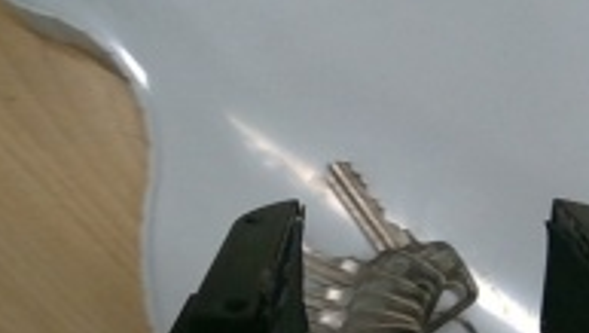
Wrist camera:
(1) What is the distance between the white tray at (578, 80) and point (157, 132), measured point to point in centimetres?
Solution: 12.0 centimeters
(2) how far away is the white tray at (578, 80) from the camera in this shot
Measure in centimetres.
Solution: 18.3 centimeters
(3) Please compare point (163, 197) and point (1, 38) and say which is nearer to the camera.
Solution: Point (163, 197)
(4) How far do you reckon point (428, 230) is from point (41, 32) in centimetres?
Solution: 13.5 centimeters
